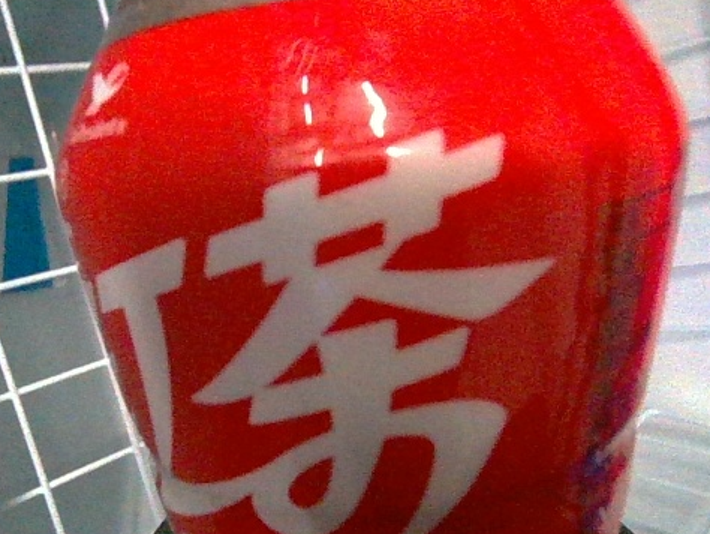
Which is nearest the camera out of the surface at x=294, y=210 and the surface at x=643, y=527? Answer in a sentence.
The surface at x=294, y=210 is nearer the lens.

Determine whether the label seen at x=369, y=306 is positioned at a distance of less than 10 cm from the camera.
yes

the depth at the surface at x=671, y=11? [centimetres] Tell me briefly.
35.5 cm or so.

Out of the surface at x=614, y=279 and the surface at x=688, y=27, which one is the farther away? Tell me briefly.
the surface at x=688, y=27

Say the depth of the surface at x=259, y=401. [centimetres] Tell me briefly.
5.9 cm, roughly.

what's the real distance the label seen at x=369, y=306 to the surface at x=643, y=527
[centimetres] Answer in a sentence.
The distance is about 38.1 cm.

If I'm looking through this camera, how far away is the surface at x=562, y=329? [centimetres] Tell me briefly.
Approximately 6.1 cm.

